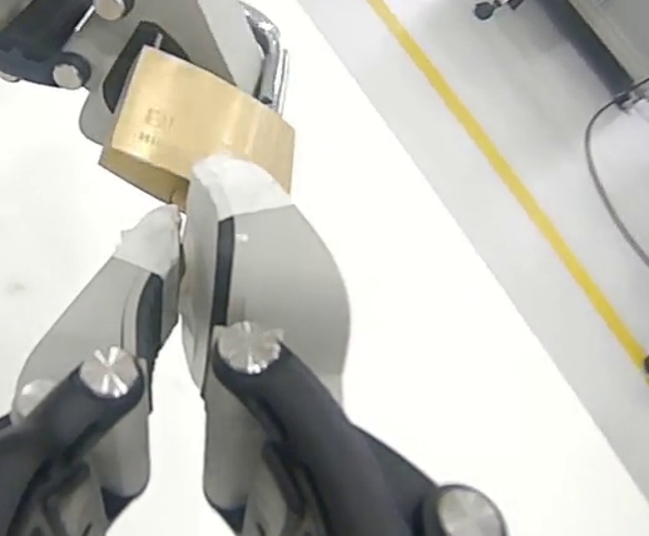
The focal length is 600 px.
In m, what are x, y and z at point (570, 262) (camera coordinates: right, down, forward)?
(0.766, -0.028, 2.164)

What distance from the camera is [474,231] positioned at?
6.212ft

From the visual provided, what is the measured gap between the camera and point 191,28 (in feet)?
0.452

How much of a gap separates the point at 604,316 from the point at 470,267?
1824mm

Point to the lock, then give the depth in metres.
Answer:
[196,132], 0.135 metres

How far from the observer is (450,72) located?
7.345ft

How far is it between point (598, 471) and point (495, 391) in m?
0.100

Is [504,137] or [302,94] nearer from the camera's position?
[302,94]

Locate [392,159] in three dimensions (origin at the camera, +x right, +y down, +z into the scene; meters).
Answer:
(0.054, -0.083, 0.480)

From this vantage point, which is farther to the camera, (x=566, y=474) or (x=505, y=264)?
(x=505, y=264)

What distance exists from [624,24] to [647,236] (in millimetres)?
1028

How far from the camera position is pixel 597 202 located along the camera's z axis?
2493mm

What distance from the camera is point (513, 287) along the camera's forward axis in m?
1.881

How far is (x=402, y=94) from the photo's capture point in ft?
6.527

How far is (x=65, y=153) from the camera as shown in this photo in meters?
0.295

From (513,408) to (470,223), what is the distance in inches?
58.96

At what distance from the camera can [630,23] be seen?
2948mm

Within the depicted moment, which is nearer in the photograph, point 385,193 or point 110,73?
point 110,73
